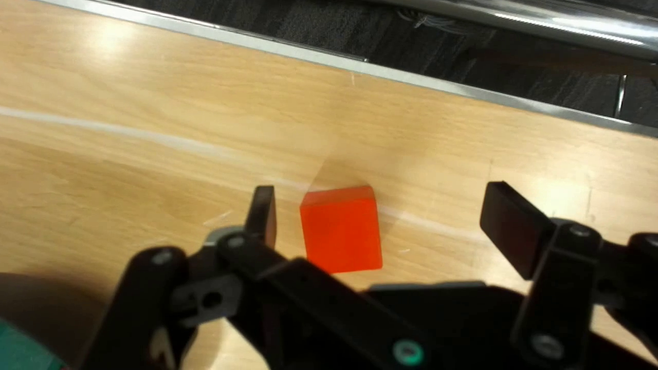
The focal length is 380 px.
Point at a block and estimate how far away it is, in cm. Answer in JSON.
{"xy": [341, 230], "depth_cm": 19.5}
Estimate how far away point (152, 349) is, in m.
0.075
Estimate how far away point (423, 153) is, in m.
0.211
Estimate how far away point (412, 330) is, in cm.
7.2
